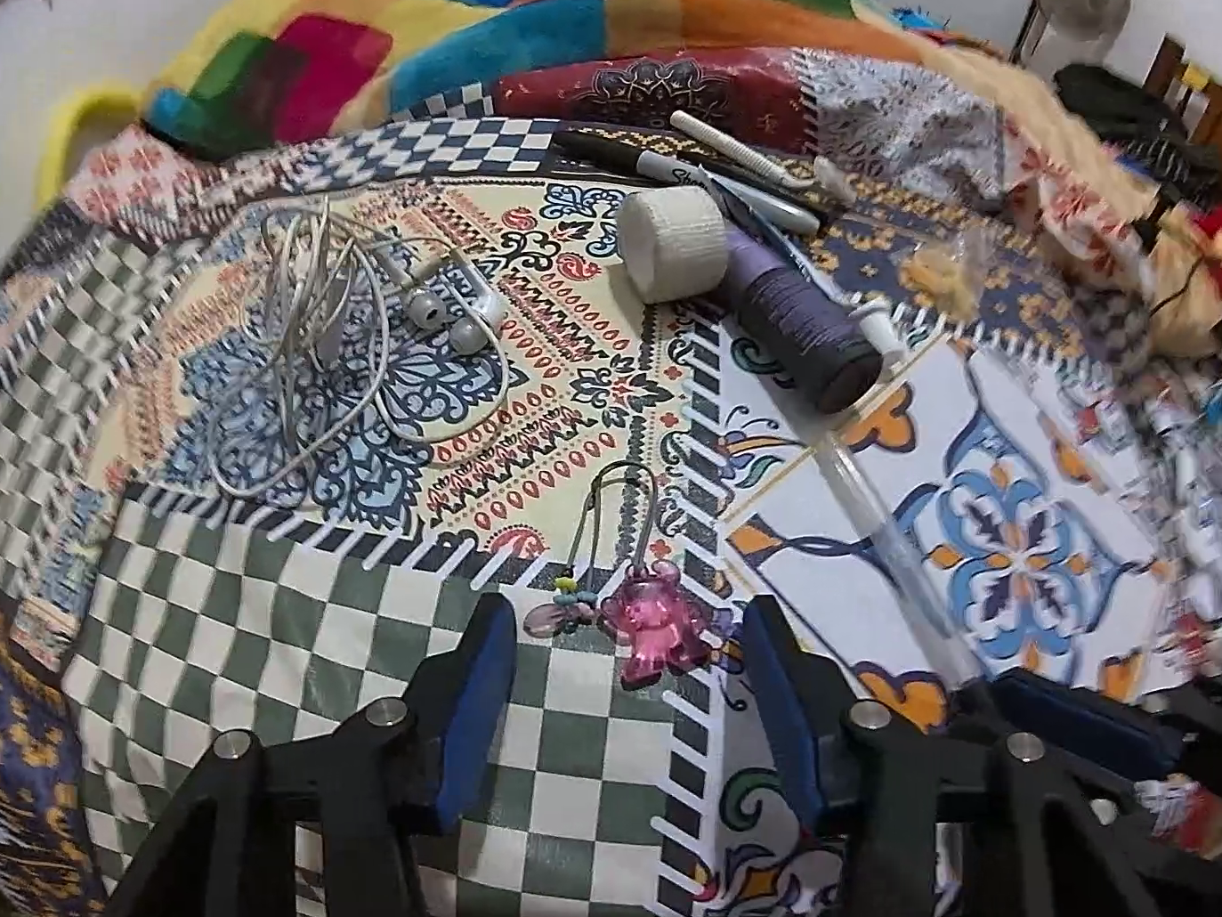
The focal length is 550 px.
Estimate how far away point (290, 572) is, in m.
0.124
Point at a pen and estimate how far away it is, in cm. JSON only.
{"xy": [617, 157], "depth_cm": 22.2}
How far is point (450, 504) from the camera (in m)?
0.139
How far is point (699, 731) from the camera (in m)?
0.115
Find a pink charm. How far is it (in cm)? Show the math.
Position in the image: (651, 614)
Edge pixels: (639, 569), (671, 670)
Apparent span = sqrt((671 - 639)^2 + (670 - 569)^2) = 106 px
Physical span: about 2.6 cm
Depth = focal length * physical span / apparent span = 550 * 2.6 / 106 = 13.5 cm
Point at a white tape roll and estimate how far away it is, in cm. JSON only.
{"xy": [671, 229], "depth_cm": 15.3}
